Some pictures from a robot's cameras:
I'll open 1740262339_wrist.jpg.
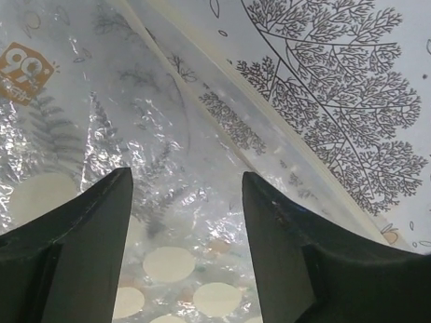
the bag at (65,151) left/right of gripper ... Left.
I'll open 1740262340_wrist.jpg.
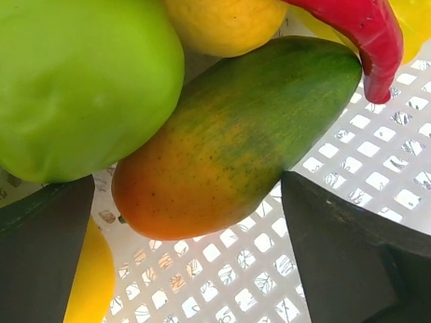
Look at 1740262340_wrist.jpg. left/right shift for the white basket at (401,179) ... 8 cm right.
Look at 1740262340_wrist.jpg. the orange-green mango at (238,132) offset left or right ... 2 cm right.
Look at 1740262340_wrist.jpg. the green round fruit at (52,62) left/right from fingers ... 3 cm left.
